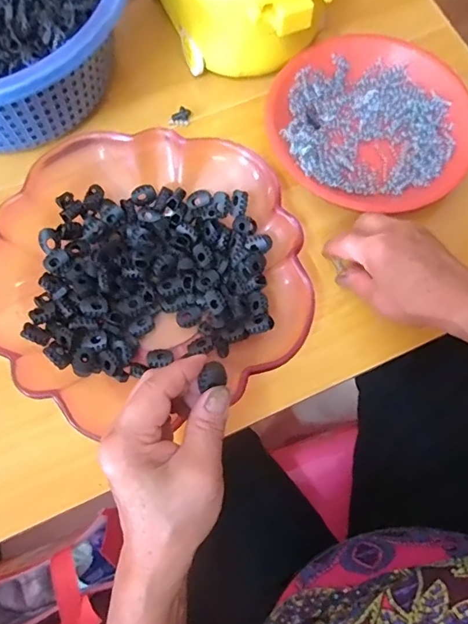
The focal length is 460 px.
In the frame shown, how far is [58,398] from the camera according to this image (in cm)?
31.6

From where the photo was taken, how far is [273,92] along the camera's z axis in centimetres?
46.5

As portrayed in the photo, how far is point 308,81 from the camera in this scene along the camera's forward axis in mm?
478

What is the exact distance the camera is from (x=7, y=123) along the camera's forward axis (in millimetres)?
410

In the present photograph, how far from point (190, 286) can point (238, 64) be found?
0.747ft

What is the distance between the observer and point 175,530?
233mm

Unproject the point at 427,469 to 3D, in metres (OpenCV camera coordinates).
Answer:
(0.213, 0.174, 0.494)

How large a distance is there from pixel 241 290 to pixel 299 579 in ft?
0.816

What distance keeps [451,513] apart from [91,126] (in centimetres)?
56.8

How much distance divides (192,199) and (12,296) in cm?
17.1

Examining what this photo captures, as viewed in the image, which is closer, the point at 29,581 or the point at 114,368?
the point at 114,368

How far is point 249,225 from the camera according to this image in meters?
0.400

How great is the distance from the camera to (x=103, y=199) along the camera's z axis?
0.415 meters

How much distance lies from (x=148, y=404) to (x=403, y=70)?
1.411 feet

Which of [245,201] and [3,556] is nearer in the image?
[245,201]

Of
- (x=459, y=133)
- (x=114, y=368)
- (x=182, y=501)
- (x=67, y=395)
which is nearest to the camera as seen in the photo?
(x=182, y=501)

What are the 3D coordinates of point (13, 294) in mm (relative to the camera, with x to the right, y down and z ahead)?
(-175, -12, 370)

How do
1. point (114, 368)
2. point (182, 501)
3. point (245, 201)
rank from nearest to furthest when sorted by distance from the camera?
point (182, 501) < point (114, 368) < point (245, 201)

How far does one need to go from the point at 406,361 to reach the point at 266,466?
192 millimetres

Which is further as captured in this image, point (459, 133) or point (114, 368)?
point (459, 133)

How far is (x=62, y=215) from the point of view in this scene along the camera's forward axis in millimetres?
402

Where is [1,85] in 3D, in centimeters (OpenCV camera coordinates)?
(-17.3, -16.7, 36.6)

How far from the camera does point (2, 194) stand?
44.8cm
